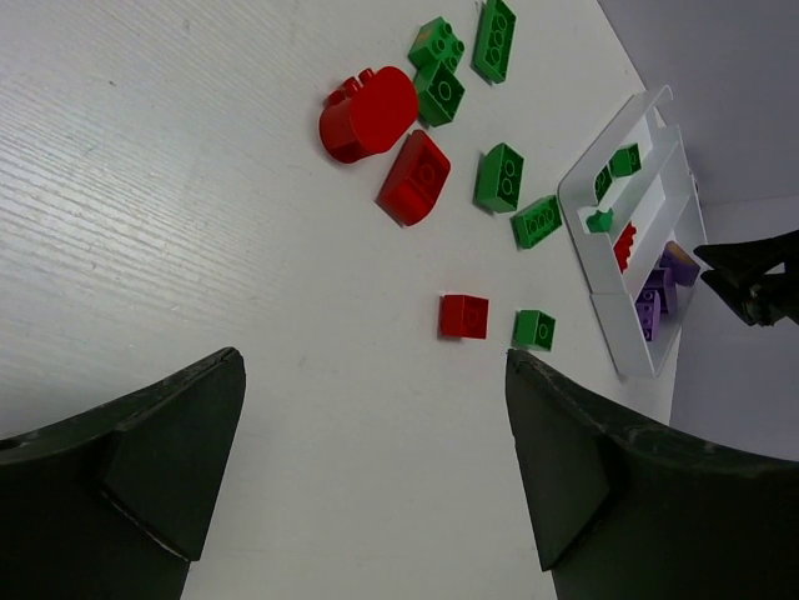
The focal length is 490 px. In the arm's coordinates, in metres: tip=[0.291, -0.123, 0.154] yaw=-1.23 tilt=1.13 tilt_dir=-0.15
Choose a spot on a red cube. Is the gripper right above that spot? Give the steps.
Red cube: at (465, 313)
Going straight down, the gripper lands at: (185, 345)
Gap right in the picture ≈ 0.198 m
Gap up in the picture ≈ 0.019 m
Picture right, in the arm's axes = (cos(yaw), sin(yaw)) = (cos(-1.23), sin(-1.23)) = (0.334, -0.942)
Picture up, in the arm's axes = (-sin(yaw), cos(yaw)) = (0.942, 0.334)
Move = gap right * picture right + gap up * picture up = 0.198 * (0.334, -0.942) + 0.019 * (0.942, 0.334) = (0.084, -0.180) m
Target = tip + move = (0.291, -0.123) + (0.084, -0.180) = (0.375, -0.303) m
Distance to move = sqrt(0.084^2 + (-0.180)^2) = 0.199 m
Lined up (within 0.02 m)? 0.199 >= 0.02, so no
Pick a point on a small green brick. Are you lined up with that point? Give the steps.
Small green brick: at (437, 44)
Going straight down, the gripper lands at: (185, 345)
Gap right in the picture ≈ 0.159 m
Gap up in the picture ≈ 0.208 m
Picture right, in the arm's axes = (cos(yaw), sin(yaw)) = (cos(-1.23), sin(-1.23)) = (0.334, -0.942)
Picture up, in the arm's axes = (-sin(yaw), cos(yaw)) = (0.942, 0.334)
Move = gap right * picture right + gap up * picture up = 0.159 * (0.334, -0.942) + 0.208 * (0.942, 0.334) = (0.249, -0.080) m
Target = tip + move = (0.291, -0.123) + (0.249, -0.080) = (0.540, -0.203) m
Distance to move = sqrt(0.249^2 + (-0.080)^2) = 0.262 m
Lined up (within 0.02 m)? 0.262 >= 0.02, so no
